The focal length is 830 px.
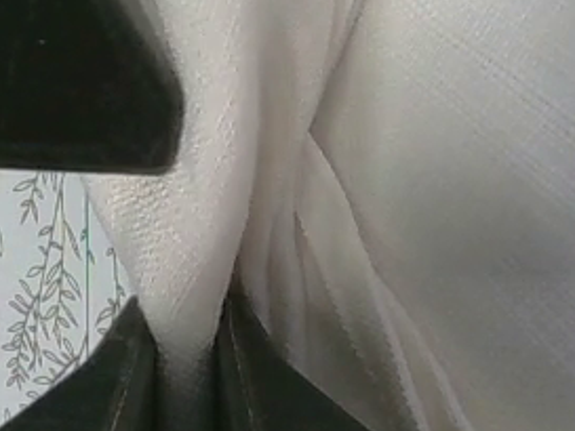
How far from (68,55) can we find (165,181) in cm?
2.6

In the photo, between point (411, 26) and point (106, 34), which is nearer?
point (106, 34)

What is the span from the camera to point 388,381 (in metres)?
0.133

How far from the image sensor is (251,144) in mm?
118

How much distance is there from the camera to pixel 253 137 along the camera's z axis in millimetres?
118

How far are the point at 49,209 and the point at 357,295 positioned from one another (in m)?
0.089

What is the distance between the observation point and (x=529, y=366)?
0.121 metres

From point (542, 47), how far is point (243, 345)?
5.7 centimetres

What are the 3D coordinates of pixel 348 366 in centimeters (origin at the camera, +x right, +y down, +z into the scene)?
(1.0, 2.5, 13.8)

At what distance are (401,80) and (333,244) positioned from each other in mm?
28

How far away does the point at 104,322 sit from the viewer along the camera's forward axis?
0.182 metres

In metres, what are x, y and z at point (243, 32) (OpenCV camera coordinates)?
(-0.006, -0.026, 0.115)

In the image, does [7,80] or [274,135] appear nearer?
[7,80]

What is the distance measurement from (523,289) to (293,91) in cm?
4.3

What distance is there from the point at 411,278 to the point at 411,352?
0.45 inches

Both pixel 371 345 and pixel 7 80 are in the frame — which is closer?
pixel 7 80

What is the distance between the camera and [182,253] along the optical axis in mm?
119

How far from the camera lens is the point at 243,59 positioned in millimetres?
116

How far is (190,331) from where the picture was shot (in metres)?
0.121

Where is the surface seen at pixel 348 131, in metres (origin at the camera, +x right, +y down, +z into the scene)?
(0.009, -0.013, 0.133)

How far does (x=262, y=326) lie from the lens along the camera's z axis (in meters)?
0.125
